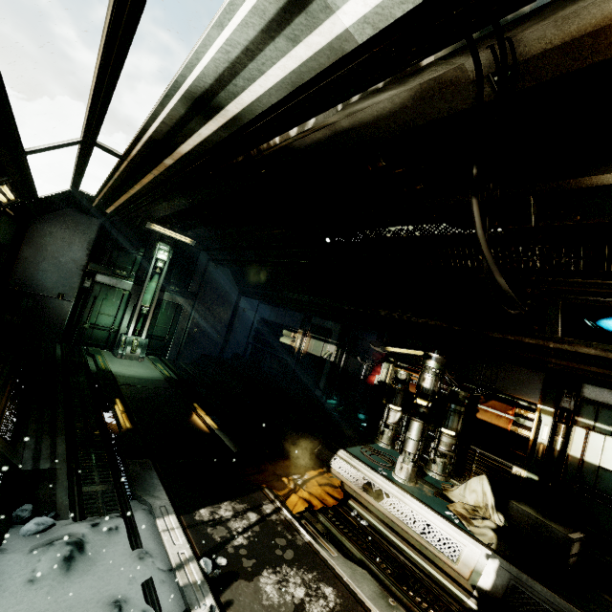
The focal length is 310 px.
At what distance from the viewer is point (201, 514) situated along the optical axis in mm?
3861

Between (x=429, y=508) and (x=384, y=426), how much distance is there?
1.53m

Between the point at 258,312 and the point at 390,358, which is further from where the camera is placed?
the point at 258,312

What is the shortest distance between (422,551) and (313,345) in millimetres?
6554

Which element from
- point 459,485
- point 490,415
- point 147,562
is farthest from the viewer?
point 490,415

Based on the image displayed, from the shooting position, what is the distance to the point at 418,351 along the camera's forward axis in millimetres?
6938

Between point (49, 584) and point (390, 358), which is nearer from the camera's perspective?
point (49, 584)

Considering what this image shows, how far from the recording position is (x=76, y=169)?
493 cm

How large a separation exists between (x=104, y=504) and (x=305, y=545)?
2.46 m

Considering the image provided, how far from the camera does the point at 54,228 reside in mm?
9023

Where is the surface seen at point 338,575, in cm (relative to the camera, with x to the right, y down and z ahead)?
(37, 311, 354)

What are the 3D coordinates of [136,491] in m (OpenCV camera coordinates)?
(-2.14, 2.35, 3.86)

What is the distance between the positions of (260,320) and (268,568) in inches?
408

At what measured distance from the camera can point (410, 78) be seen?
2.20m

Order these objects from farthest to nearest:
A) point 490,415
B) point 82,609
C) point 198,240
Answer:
1. point 198,240
2. point 490,415
3. point 82,609

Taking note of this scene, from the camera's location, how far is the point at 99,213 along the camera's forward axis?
8570mm

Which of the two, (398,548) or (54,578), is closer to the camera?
(54,578)

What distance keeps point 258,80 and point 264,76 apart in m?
0.06

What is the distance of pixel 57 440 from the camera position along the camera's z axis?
4527mm

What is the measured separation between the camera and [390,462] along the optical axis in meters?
6.38

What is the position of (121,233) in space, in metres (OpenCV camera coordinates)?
(-6.09, -2.39, 10.12)

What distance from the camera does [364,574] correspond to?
362 cm

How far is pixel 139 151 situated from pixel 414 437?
20.0 feet
